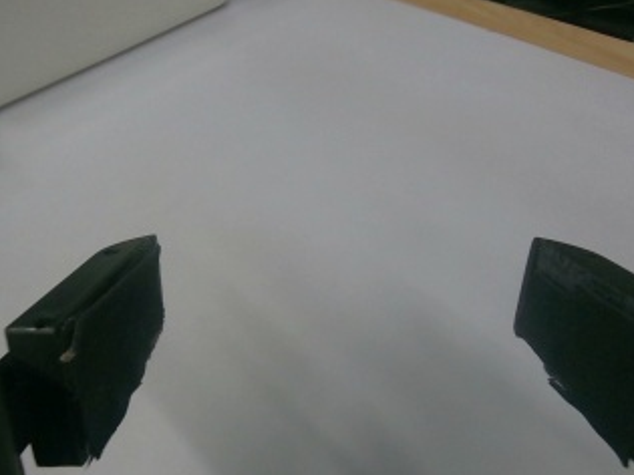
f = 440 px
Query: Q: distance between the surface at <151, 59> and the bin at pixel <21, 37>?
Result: Approximately 3.7 in.
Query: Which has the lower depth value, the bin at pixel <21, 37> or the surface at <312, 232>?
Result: The surface at <312, 232>.
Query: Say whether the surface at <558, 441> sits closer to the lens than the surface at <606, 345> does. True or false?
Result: False.
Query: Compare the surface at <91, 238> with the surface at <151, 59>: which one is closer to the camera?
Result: The surface at <91, 238>.
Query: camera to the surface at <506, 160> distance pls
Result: Approximately 10.9 in.
